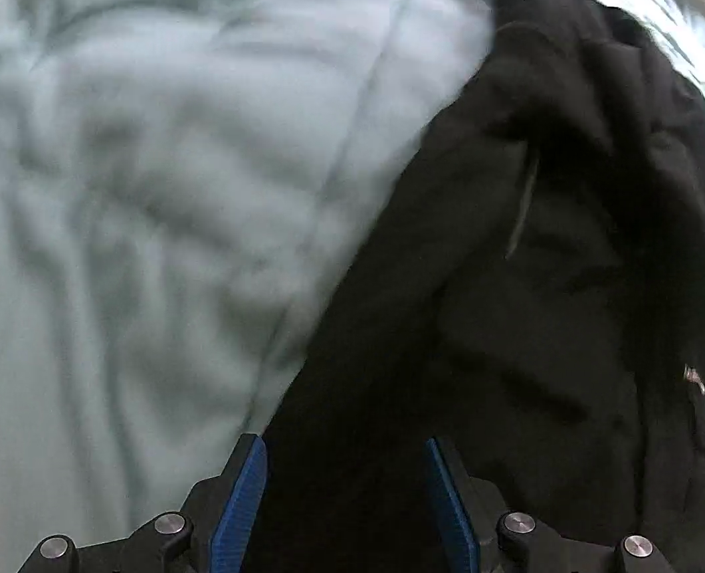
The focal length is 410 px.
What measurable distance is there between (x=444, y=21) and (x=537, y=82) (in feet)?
0.342

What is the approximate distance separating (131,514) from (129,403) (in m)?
0.041

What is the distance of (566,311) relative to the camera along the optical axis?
0.198m

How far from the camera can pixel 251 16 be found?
0.644 feet

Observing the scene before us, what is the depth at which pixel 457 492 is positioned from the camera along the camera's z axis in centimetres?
8.3

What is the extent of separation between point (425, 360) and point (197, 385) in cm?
9.0

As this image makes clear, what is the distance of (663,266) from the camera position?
23.3 cm

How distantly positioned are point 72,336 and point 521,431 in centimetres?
19.4

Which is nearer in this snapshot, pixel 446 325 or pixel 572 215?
pixel 446 325

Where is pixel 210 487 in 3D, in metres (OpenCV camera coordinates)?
(-0.034, 0.047, 0.085)

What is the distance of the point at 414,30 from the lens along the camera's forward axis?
0.771 feet

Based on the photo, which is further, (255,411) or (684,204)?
(684,204)

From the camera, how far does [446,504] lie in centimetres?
8.4

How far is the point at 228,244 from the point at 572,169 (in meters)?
0.204

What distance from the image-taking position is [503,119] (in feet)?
0.625

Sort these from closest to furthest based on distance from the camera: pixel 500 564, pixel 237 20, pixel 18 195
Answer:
pixel 500 564, pixel 18 195, pixel 237 20

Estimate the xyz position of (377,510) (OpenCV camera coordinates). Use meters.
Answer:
(0.010, 0.086, 0.142)

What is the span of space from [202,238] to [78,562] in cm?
12.5

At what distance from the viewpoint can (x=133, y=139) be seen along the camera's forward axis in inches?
6.07

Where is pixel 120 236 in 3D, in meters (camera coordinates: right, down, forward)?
(-0.094, -0.023, 0.148)

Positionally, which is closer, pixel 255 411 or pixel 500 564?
pixel 500 564

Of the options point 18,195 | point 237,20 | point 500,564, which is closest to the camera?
point 500,564

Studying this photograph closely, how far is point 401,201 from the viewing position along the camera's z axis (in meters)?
0.170
